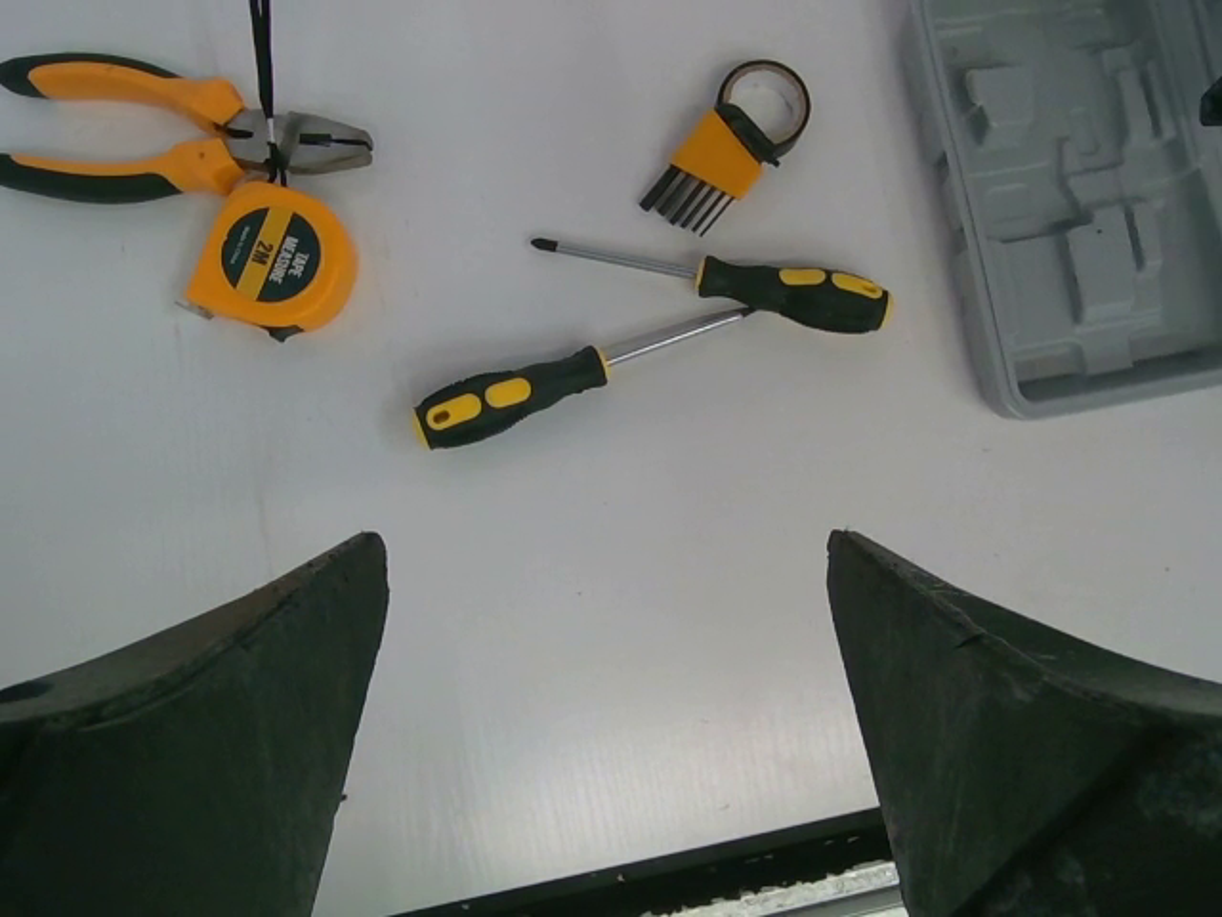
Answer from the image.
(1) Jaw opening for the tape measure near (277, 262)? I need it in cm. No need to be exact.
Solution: I'd put it at 6 cm.
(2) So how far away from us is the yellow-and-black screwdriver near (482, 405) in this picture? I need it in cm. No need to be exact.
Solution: It's about 30 cm away.
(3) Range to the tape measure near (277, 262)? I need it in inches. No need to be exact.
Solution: 12 in, roughly.
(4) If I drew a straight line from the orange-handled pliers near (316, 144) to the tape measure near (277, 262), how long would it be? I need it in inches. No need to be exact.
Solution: approx 2 in
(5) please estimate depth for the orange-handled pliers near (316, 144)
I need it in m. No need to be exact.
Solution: I'd estimate 0.31 m.
